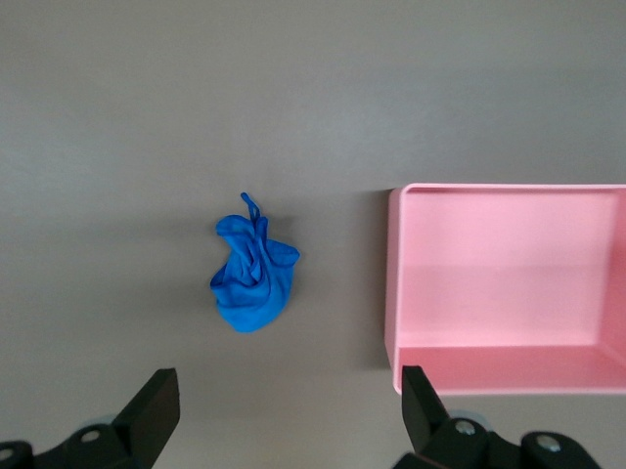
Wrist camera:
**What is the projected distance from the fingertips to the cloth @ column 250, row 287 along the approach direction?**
approximately 29.7 centimeters

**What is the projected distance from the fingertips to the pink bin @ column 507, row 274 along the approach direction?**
approximately 34.2 centimeters

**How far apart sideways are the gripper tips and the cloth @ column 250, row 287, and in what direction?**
left by 6.5 centimeters

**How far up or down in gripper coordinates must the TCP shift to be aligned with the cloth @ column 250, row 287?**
down by 3.8 centimeters

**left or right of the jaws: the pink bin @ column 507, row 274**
right

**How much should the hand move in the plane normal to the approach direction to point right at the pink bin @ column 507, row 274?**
right by 27.4 centimeters, down by 3.2 centimeters

